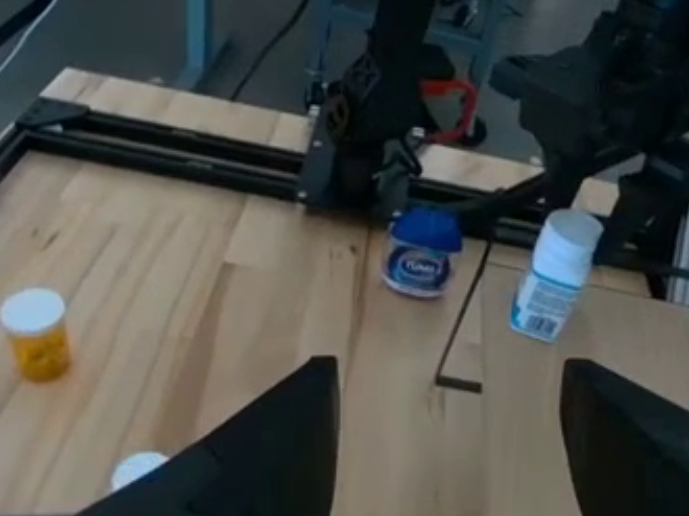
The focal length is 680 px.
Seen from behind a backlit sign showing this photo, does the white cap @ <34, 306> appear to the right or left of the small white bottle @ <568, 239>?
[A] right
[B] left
A

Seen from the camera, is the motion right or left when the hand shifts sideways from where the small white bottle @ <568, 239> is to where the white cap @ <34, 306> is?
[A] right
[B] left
B

